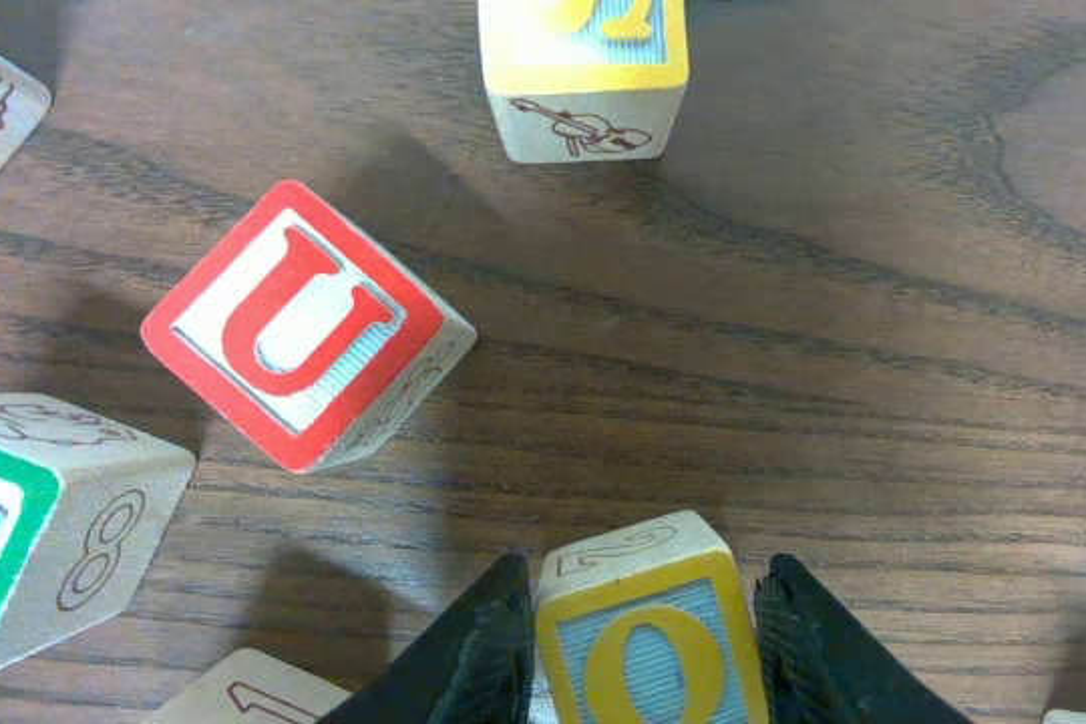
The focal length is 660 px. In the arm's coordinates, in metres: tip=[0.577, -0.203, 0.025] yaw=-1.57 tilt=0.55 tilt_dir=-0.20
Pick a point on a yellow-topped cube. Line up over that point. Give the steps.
Yellow-topped cube: at (646, 642)
Where the gripper would land: (632, 594)
Error right in the image ≈ 0.001 m
Error up in the image ≈ -0.004 m
Image right, in the arm's axes = (cos(yaw), sin(yaw)) = (cos(-1.57), sin(-1.57)) = (0.001, -1.000)
Image up, in the arm's axes = (-sin(yaw), cos(yaw)) = (1.000, 0.001)
Move = error right × image right + error up × image up = 0.001 × (0.001, -1.000) + (-0.004) × (1.000, 0.001) = (-0.004, -0.001) m
Goal = tip + move = (0.577, -0.203) + (-0.004, -0.001) = (0.573, -0.204) m
Length of the move = √((-0.004)² + (-0.001)²) = 0.004 m
Already lined up (within 0.02 m)? 0.004 < 0.02, so yes
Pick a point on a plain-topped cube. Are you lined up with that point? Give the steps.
Plain-topped cube: at (87, 475)
Where the gripper would land: (632, 594)
Error right in the image ≈ -0.076 m
Error up in the image ≈ 0.017 m
Image right, in the arm's axes = (cos(yaw), sin(yaw)) = (cos(-1.57), sin(-1.57)) = (0.001, -1.000)
Image up, in the arm's axes = (-sin(yaw), cos(yaw)) = (1.000, 0.001)
Move = error right × image right + error up × image up = -0.076 × (0.001, -1.000) + 0.017 × (1.000, 0.001) = (0.017, 0.076) m
Goal = tip + move = (0.577, -0.203) + (0.017, 0.076) = (0.594, -0.127) m
Length of the move = √(0.017² + 0.076²) = 0.078 m
Lined up (within 0.02 m)? 0.078 ≥ 0.02, so no
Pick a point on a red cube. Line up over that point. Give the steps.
Red cube: at (302, 330)
Where the gripper would land: (632, 594)
Error right in the image ≈ -0.046 m
Error up in the image ≈ 0.037 m
Image right, in the arm's axes = (cos(yaw), sin(yaw)) = (cos(-1.57), sin(-1.57)) = (0.001, -1.000)
Image up, in the arm's axes = (-sin(yaw), cos(yaw)) = (1.000, 0.001)
Move = error right × image right + error up × image up = -0.046 × (0.001, -1.000) + 0.037 × (1.000, 0.001) = (0.037, 0.046) m
Goal = tip + move = (0.577, -0.203) + (0.037, 0.046) = (0.614, -0.157) m
Length of the move = √(0.037² + 0.046²) = 0.059 m
Already lined up (within 0.02 m)? 0.059 ≥ 0.02, so no
